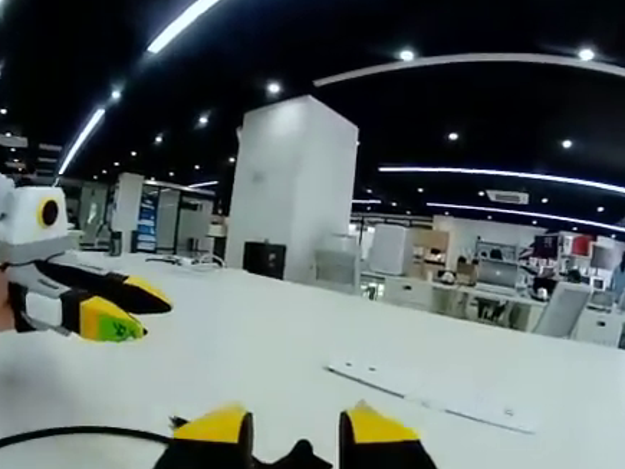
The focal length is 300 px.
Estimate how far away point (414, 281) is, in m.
2.191
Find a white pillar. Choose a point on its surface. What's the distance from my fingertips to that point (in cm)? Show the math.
Where the fingertips would meet: pixel (318, 387), depth ~ 12.8 cm
White pillar: pixel (296, 153), depth ~ 273.5 cm
Forward = object depth - fingertip depth = 273.5 - 12.8 = 260.7 cm
Right of the fingertips ~ 2.4 cm
Down from the fingertips ~ -110.5 cm
Total distance = sqrt(forward**2 + right**2 + down**2) = sqrt(260.7**2 + 2.4**2 + (-110.5)**2) = 283.2 cm
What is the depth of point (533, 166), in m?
3.381
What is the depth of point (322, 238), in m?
2.913
